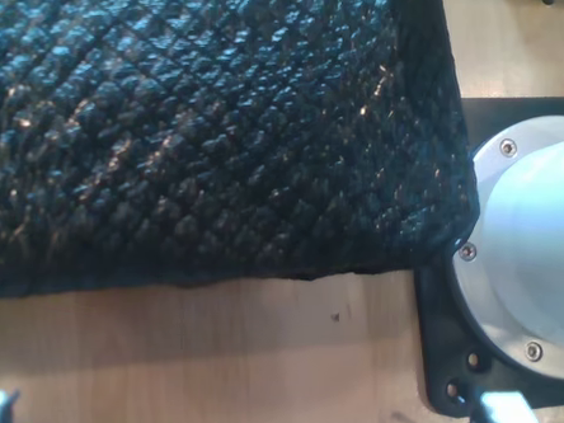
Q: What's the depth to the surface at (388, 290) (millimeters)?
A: 356 mm
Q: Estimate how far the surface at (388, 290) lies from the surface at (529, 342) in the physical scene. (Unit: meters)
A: 0.064 m
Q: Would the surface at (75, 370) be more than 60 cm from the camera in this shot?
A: no
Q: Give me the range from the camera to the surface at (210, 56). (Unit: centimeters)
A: 24.2 cm
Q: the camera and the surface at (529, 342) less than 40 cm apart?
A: yes
